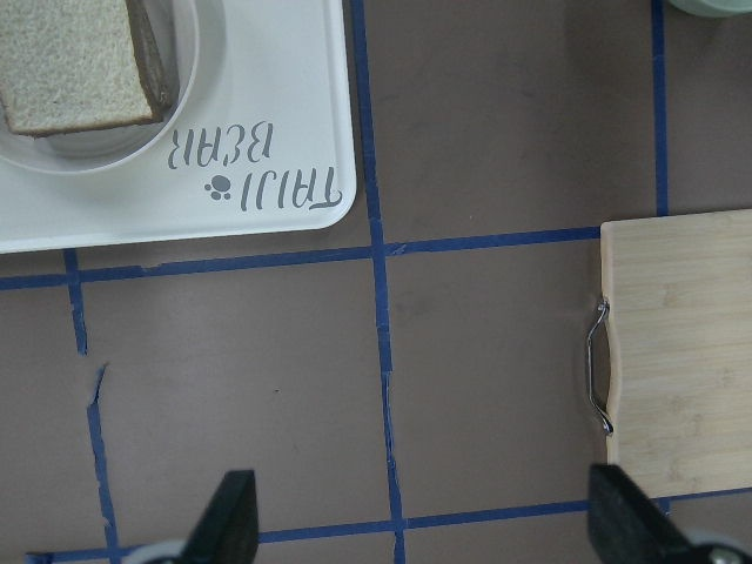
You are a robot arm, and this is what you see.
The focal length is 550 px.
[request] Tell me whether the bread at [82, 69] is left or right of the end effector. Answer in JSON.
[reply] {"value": "left"}
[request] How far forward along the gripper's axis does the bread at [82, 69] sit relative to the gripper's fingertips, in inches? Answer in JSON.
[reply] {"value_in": 9.5}
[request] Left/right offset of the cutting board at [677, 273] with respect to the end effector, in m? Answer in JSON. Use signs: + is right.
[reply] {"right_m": 0.230}
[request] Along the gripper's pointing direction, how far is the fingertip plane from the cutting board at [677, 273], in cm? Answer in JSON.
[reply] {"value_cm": 29.0}
